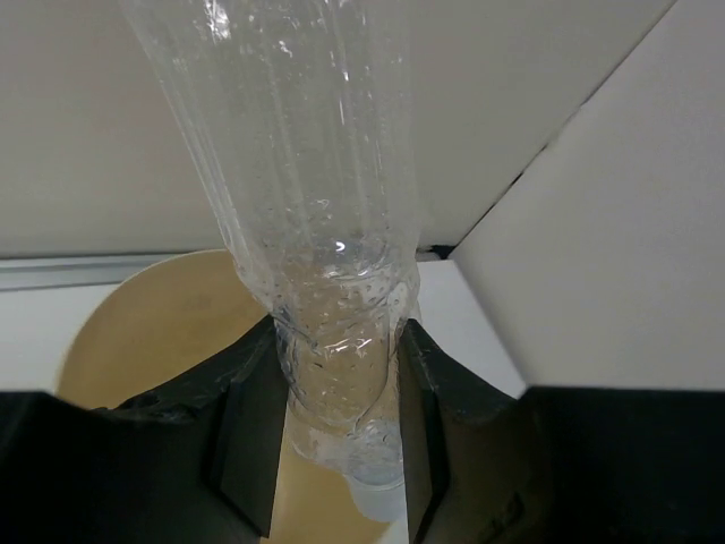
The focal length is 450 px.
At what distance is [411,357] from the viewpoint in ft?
0.34

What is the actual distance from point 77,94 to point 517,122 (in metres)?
0.55

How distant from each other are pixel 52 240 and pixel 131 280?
0.32 metres

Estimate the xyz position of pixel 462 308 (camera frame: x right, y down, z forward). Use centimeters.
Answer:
(17.8, 5.8, 79.3)

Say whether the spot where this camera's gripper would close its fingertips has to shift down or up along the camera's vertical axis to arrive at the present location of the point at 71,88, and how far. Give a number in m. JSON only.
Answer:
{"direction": "up", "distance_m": 0.180}

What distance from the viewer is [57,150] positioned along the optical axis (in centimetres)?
42.4

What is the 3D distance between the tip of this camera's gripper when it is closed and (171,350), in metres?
0.27

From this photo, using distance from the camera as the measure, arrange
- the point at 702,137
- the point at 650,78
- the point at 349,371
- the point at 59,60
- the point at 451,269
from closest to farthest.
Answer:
the point at 349,371 < the point at 59,60 < the point at 702,137 < the point at 650,78 < the point at 451,269

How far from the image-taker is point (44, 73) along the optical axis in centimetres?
36.5

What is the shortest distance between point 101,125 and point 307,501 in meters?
0.42

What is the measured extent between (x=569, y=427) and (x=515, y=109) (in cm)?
66.5

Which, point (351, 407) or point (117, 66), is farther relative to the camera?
point (117, 66)

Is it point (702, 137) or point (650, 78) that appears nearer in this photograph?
point (702, 137)

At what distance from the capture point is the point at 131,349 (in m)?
0.31

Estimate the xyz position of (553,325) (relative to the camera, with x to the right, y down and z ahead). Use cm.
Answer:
(31.1, 8.1, 72.3)

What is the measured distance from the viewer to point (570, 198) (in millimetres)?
689

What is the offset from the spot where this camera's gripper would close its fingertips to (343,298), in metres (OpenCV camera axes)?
(0.000, -0.009, -0.004)

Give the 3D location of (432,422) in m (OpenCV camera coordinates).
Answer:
(0.012, 0.024, 0.074)

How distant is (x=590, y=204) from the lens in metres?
0.66

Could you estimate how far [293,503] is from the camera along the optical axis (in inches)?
17.95

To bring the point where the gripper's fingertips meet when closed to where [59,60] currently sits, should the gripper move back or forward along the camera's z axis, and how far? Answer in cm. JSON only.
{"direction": "forward", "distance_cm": 21.1}

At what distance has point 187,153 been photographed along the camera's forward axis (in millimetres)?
484

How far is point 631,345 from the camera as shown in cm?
62.2

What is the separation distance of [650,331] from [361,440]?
59.5cm

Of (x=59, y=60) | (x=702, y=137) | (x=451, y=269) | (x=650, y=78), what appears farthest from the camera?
(x=451, y=269)

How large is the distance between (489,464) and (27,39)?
449 mm

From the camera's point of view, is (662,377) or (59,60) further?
(662,377)
